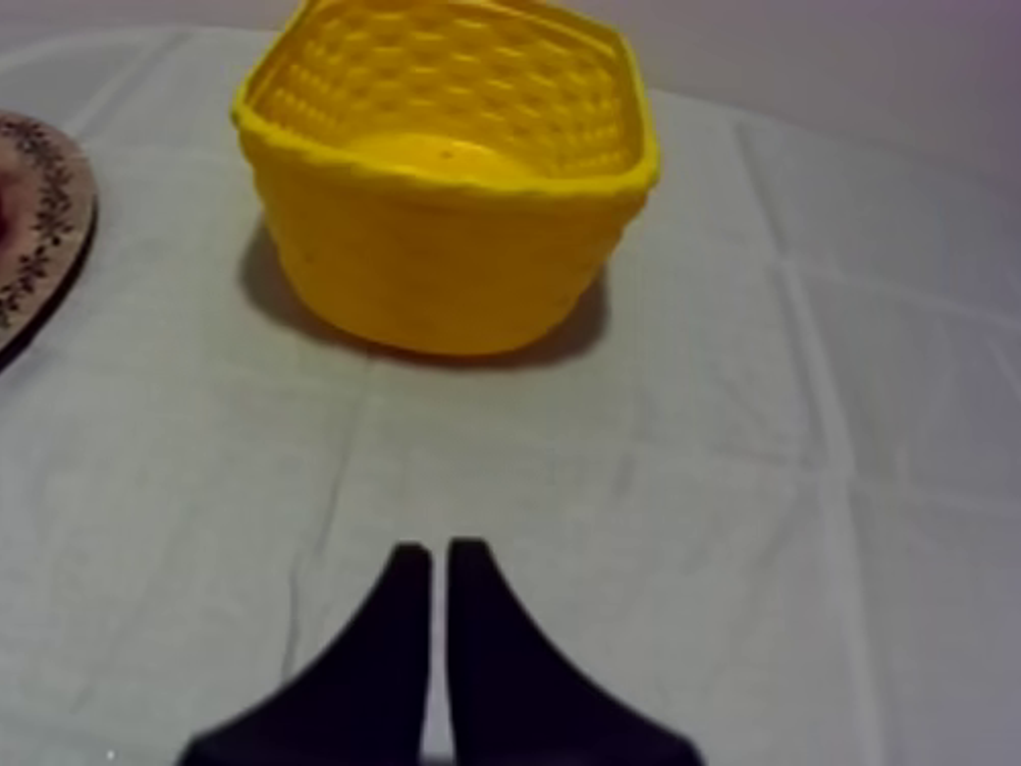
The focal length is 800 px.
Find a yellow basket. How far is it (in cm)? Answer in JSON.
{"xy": [445, 123], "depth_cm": 48.0}
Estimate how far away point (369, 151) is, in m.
0.47
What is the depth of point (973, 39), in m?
0.55
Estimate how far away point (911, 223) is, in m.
0.54
